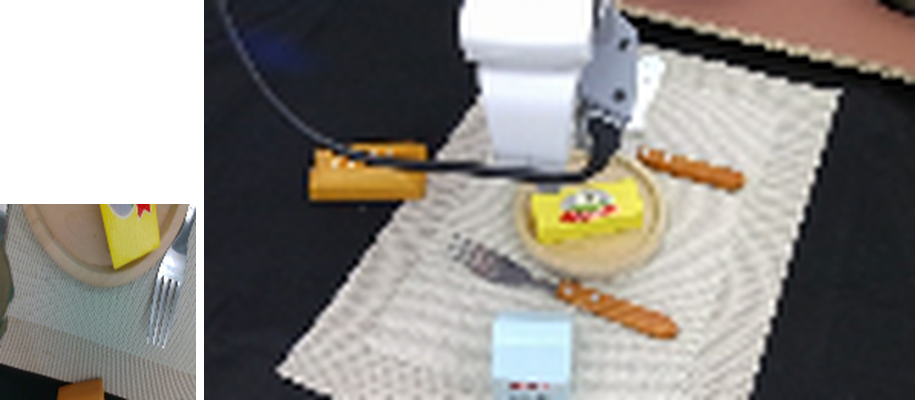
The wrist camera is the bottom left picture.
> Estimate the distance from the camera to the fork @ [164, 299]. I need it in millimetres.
About 168 millimeters.
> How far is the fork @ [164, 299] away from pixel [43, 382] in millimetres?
About 149 millimeters.
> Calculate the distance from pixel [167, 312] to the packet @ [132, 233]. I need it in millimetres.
About 72 millimeters.
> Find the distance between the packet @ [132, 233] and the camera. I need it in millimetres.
About 126 millimeters.
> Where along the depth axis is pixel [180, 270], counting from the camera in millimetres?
About 155 millimeters.
